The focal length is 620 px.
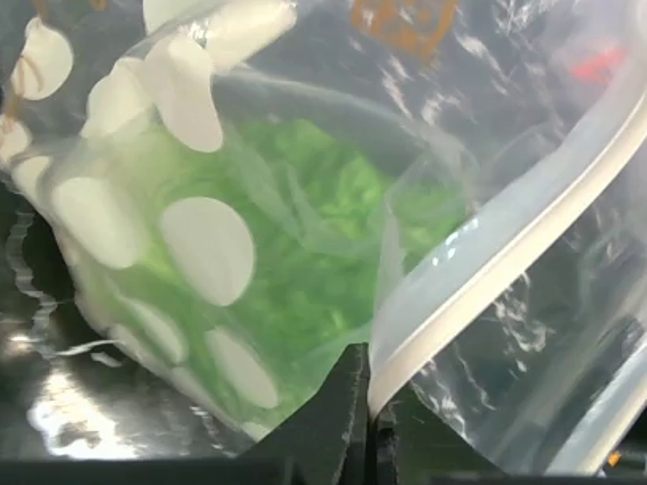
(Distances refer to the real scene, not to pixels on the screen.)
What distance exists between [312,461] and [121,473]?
1.84 inches

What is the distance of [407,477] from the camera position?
6.9cm

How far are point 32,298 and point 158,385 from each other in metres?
0.073

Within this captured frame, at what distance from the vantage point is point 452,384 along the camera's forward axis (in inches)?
16.80

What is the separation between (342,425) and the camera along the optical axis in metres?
0.091

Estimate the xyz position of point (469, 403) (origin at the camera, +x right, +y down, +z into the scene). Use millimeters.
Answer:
(105, 116, 433)

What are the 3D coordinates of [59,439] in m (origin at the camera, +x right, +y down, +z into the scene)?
(-0.122, 0.092, 0.293)

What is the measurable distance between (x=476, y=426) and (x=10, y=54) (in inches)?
14.05

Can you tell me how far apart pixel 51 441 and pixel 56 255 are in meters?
0.086

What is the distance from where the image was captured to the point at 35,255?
0.983 feet

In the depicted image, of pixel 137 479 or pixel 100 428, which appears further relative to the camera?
pixel 100 428

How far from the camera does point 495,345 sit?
1.483 feet

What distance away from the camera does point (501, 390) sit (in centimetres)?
44.7

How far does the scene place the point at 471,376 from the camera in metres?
0.438

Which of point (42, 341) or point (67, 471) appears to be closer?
point (67, 471)

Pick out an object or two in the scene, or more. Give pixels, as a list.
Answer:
- zipper (506, 239)

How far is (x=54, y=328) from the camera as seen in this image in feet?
0.981
